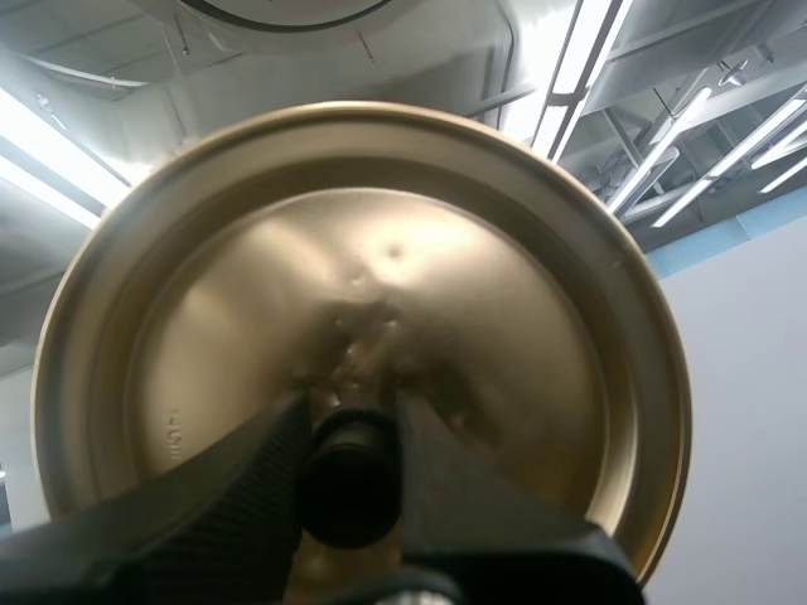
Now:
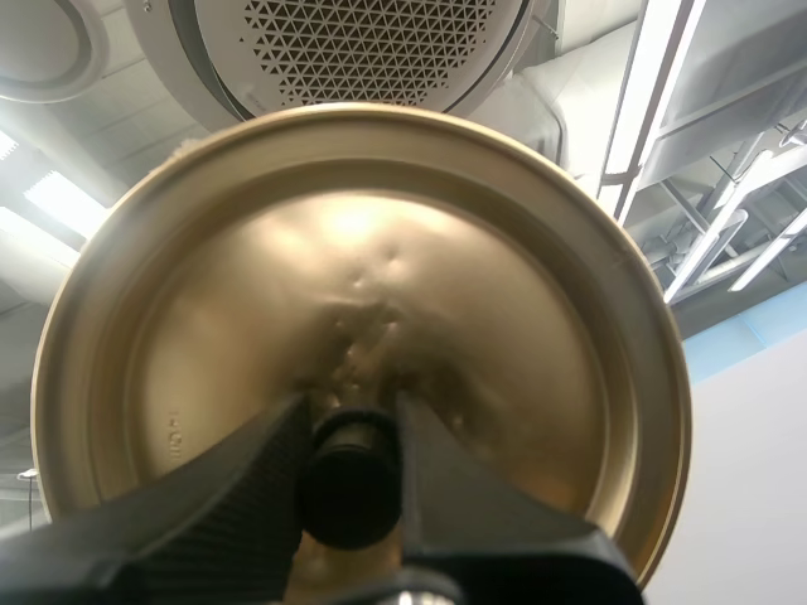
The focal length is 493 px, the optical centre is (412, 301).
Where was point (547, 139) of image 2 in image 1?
[498, 47]
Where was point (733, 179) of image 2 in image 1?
[671, 115]
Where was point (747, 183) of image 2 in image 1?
[683, 121]
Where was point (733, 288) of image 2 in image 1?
[655, 224]
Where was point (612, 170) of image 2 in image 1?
[559, 90]
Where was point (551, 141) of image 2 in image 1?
[502, 50]
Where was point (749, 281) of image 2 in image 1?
[670, 219]
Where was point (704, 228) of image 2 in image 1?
[638, 163]
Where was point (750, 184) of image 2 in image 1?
[686, 122]
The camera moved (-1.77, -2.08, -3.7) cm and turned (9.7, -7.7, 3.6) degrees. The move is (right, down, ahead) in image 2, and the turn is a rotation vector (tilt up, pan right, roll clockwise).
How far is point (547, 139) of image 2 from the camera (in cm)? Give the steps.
Same point in image 1: (498, 47)
Lens distortion: small
Corrected for the turn = (498, 47) rotated by (-9.7, 7.7, -3.6) degrees = (547, 133)
Disparity in y = 133 − 139 = -6 px, too small to triangulate
Estimated depth ≈ 221.8 cm
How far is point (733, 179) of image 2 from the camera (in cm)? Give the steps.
Same point in image 1: (671, 115)
Lens distortion: small
Corrected for the turn = (671, 115) rotated by (-9.7, 7.7, -3.6) degrees = (735, 176)
Disparity in y = 176 − 179 = -3 px, too small to triangulate
Estimated depth ≈ 366.5 cm
